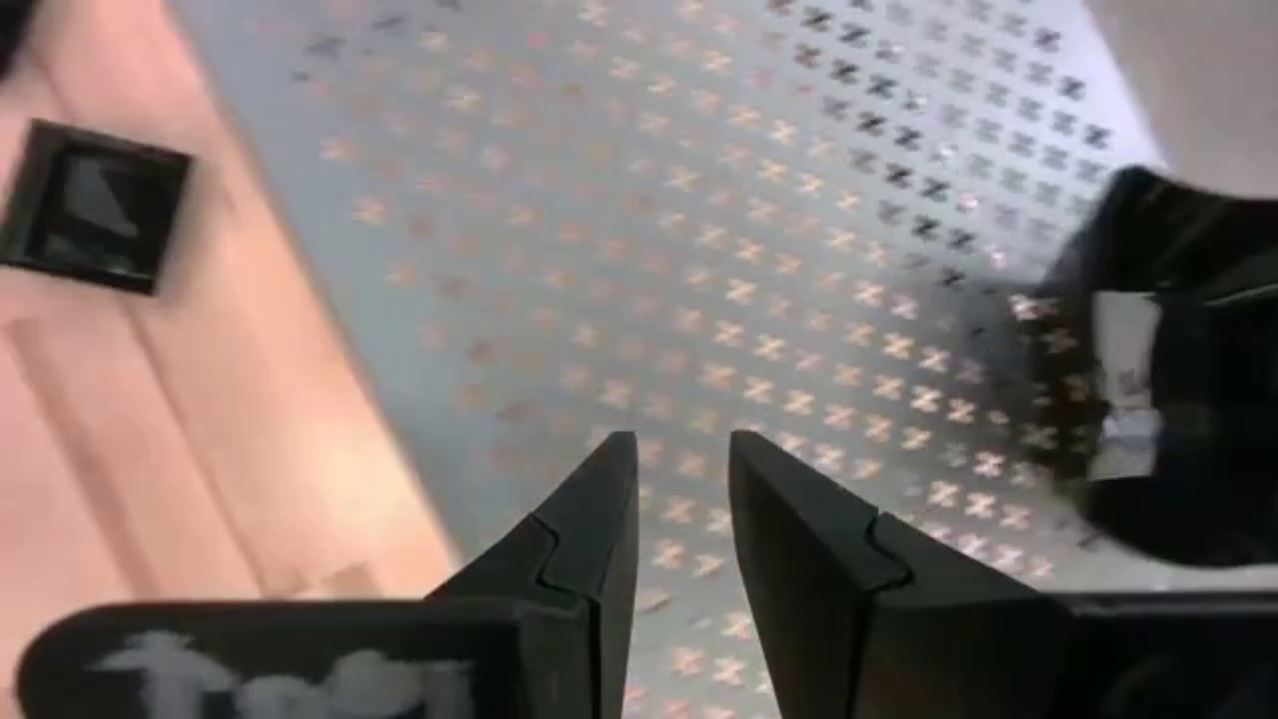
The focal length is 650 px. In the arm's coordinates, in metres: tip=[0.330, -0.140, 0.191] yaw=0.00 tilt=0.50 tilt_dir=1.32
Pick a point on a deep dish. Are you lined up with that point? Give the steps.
Deep dish: pixel (1169, 380)
Spot straight below the gripper: (650, 460)
Offset right in the image: about 0.115 m
Offset up in the image: about 0.018 m
Image right, in the arm's axes = (cos(yaw), sin(yaw)) = (cos(0.00), sin(0.00)) = (1.000, 0.000)
Image up, in the arm's axes = (-sin(yaw), cos(yaw)) = (0.000, 1.000)
Move = offset right * image right + offset up * image up = 0.115 * (1.000, 0.000) + 0.018 * (0.000, 1.000) = (0.115, 0.018) m
Goal = tip + move = (0.330, -0.140) + (0.115, 0.018) = (0.445, -0.122) m
Length of the move = sqrt(0.115^2 + 0.018^2) = 0.116 m
Lined up (within 0.02 m)? 0.116 >= 0.02, so no
